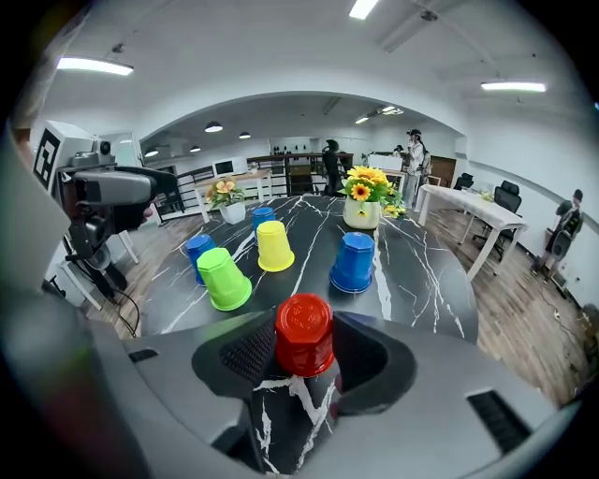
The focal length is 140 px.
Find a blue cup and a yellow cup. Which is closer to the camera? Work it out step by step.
Blue cup: pixel (350, 275), depth: about 20.6 cm
Yellow cup: pixel (277, 256), depth: about 25.6 cm
Compare the depths: 20.6 < 25.6
Closer: blue cup
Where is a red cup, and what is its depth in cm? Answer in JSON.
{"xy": [304, 318], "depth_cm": 10.7}
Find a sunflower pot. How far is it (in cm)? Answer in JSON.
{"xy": [352, 217], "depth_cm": 38.3}
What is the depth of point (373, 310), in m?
0.18
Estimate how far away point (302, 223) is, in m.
0.44
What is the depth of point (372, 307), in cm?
18.8
